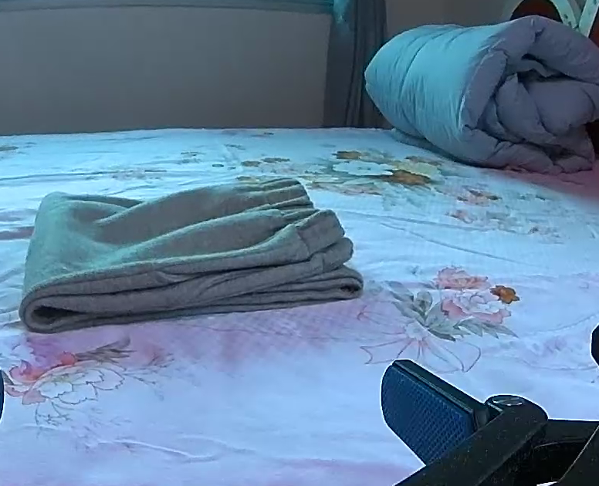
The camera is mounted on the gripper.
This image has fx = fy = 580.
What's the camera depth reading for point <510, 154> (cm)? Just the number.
116.1

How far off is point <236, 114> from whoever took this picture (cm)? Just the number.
193.7

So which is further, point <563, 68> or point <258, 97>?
point <258, 97>

